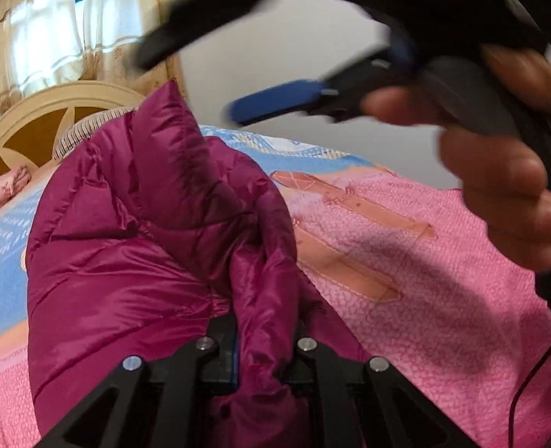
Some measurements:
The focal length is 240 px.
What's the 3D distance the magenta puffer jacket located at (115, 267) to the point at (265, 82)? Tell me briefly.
Straight line: 1.631 metres.

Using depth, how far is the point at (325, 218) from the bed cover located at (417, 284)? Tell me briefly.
0.145 metres or so.

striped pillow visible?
Yes.

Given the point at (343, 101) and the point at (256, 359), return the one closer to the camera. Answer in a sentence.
The point at (256, 359) is nearer the lens.

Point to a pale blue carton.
I can't find the pale blue carton in this picture.

